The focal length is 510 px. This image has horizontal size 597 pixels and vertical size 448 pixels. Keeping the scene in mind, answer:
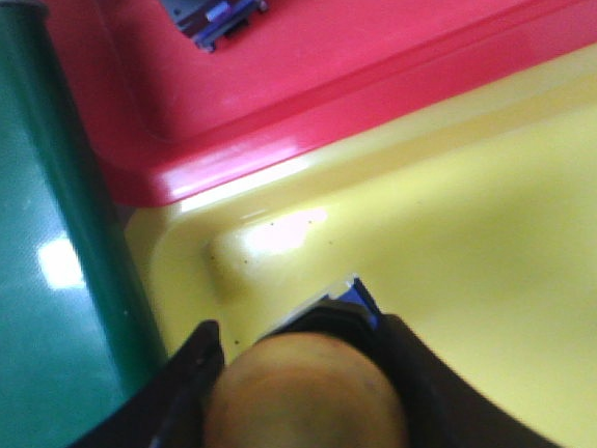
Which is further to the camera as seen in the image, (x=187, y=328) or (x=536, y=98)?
(x=187, y=328)

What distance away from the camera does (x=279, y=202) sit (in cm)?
20.1

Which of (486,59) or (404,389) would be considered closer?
(404,389)

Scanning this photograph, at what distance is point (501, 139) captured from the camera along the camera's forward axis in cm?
19.6

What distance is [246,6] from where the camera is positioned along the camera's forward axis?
7.11 inches

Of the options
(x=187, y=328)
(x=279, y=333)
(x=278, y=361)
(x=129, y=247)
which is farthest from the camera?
(x=187, y=328)

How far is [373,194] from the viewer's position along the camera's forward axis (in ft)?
0.669

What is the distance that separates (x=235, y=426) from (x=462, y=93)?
13.0 centimetres

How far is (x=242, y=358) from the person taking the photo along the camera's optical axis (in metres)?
0.094

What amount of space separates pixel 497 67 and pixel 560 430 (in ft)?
0.466

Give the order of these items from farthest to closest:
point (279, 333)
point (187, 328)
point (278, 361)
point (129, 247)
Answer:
point (187, 328) > point (129, 247) > point (279, 333) > point (278, 361)

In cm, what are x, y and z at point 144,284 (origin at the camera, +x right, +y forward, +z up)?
(-5.2, 17.4, -2.1)

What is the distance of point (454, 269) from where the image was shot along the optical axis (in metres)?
0.203

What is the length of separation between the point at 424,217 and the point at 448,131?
4.0 cm

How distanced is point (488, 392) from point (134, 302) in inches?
5.58

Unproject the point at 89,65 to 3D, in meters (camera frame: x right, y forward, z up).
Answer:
(-0.082, 0.201, 0.062)

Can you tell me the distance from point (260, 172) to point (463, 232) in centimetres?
8.4

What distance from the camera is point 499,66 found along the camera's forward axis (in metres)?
0.167

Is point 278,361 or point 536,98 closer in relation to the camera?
point 278,361

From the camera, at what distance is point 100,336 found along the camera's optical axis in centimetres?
15.0

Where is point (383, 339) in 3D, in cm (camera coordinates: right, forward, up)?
(1.7, 10.5, -2.4)

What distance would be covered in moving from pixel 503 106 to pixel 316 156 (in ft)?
0.206

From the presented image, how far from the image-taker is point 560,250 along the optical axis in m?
0.198
